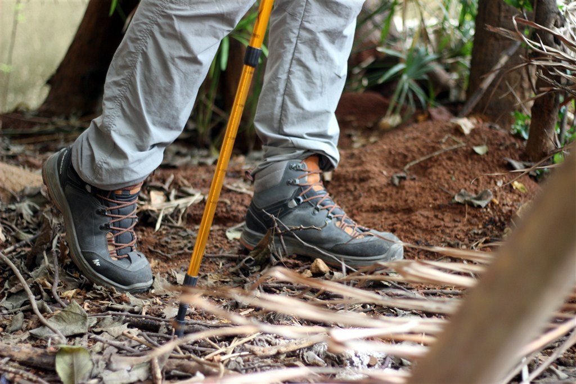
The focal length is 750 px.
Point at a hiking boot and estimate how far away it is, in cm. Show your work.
Pixel: (310, 218)
Opposite edges: (255, 190), (398, 259)
Size in pixels = √((398 - 255)² + (259 - 190)²) = 159 px
Real size ≈ 28.6 cm
Distance from the camera = focal length × real size / size in pixels = 750 × 28.6 / 159 = 134.9 cm
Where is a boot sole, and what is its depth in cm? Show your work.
Pixel: (324, 254)
Opposite edges: (240, 239), (400, 259)
Size in pixels = √((400 - 240)² + (259 - 239)²) = 161 px
Real size ≈ 28.8 cm
Distance from the camera = focal length × real size / size in pixels = 750 × 28.8 / 161 = 134.2 cm
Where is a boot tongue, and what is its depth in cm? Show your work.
Pixel: (124, 211)
Opposite edges: (121, 255), (125, 187)
Size in pixels = √((125 - 121)² + (255 - 187)²) = 68 px
Real size ≈ 11.3 cm
Distance from the camera = focal length × real size / size in pixels = 750 × 11.3 / 68 = 124.6 cm
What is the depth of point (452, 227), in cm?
146.2
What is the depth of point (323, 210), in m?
1.356
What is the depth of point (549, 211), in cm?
71.9
